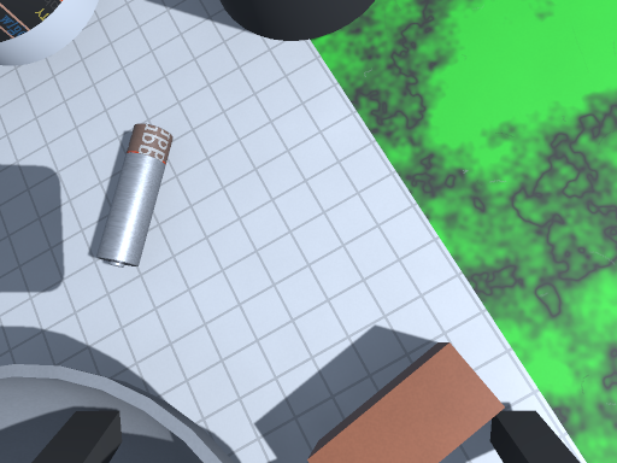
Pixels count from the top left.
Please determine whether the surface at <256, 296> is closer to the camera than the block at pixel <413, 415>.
No.
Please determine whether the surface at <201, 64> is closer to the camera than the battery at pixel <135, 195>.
No.
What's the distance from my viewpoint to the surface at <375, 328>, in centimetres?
15.1 centimetres.
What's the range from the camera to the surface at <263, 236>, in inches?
6.5 inches.
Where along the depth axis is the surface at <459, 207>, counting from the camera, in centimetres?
15.8 centimetres.
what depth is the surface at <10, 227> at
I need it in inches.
7.1 inches.
